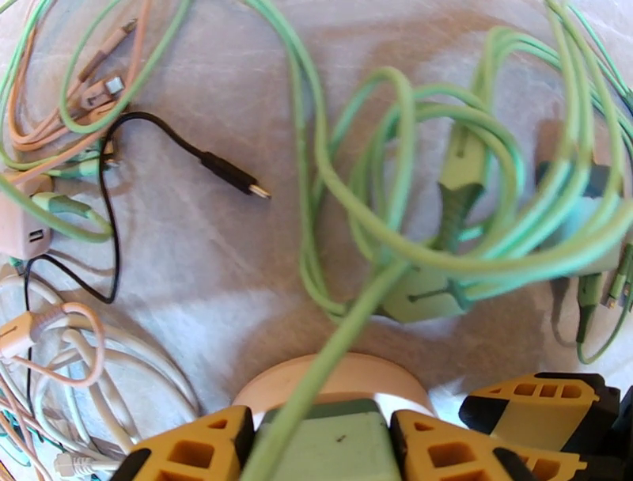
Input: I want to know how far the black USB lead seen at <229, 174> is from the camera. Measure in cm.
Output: Roughly 11.6cm
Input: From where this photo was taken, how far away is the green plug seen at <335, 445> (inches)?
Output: Roughly 3.0in
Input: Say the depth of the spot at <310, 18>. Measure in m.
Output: Roughly 0.106m
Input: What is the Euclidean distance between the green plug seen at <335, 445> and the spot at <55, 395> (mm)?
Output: Roughly 210mm
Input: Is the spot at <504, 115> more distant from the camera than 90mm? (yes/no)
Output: Yes
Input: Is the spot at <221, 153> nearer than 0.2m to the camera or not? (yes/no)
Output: Yes
